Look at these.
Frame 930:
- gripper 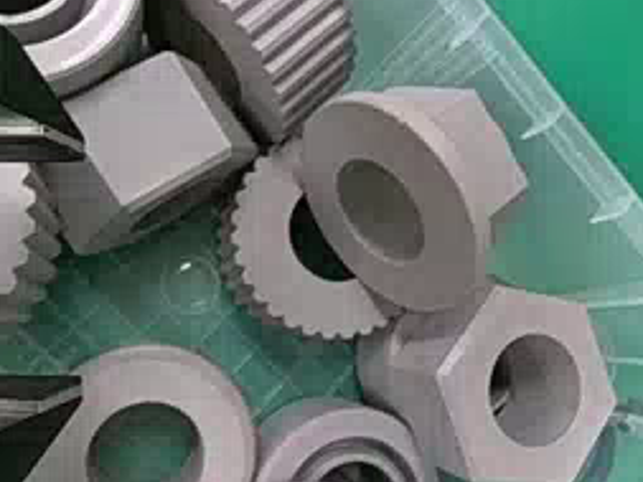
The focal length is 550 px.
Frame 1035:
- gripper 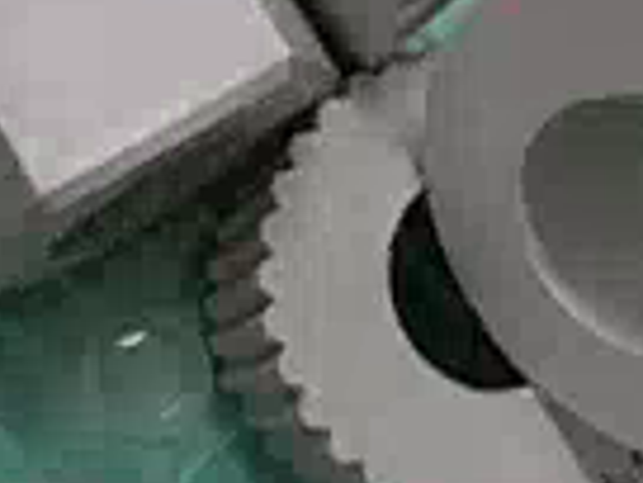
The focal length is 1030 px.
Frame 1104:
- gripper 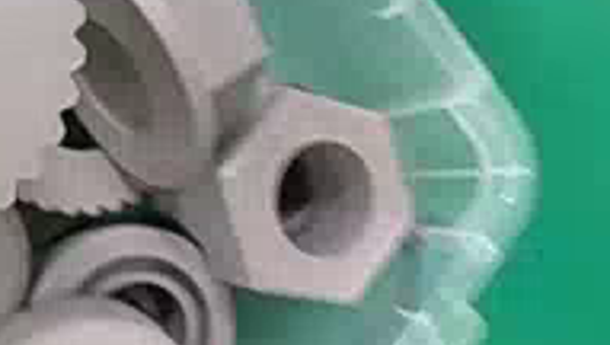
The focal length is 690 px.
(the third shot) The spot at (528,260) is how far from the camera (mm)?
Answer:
506
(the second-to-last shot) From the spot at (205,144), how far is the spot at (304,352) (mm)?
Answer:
50
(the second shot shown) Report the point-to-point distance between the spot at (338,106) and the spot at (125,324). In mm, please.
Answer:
81
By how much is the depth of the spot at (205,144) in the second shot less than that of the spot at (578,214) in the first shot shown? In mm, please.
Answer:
43
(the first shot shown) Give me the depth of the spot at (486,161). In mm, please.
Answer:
216
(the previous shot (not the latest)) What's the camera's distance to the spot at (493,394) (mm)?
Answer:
229
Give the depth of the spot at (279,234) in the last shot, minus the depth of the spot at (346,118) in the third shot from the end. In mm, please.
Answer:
73
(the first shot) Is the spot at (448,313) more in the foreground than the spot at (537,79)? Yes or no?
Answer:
No
